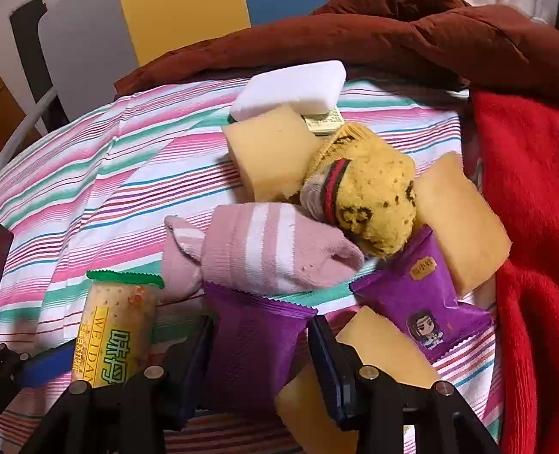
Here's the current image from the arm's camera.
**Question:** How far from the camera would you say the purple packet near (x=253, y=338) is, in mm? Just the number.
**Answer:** 104

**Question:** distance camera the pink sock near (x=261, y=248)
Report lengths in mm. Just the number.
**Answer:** 120

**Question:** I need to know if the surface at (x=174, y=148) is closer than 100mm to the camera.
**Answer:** No

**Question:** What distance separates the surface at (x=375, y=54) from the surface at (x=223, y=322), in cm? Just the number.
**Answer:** 28.2

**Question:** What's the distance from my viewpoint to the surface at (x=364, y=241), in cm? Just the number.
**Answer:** 12.4

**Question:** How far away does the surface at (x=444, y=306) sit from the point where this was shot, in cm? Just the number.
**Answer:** 10.2

